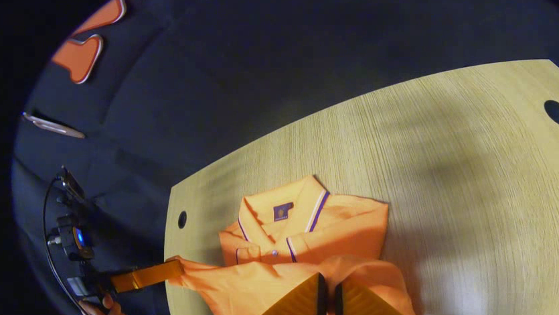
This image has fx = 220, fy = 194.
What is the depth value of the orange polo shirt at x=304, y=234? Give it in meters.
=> 0.276
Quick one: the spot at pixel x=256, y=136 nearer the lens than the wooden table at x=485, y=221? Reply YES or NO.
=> NO
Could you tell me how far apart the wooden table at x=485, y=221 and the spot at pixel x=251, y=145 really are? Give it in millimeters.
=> 449
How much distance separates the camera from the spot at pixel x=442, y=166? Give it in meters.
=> 0.206
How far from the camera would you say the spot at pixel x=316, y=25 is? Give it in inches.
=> 8.2
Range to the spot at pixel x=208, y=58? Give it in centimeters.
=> 24.9
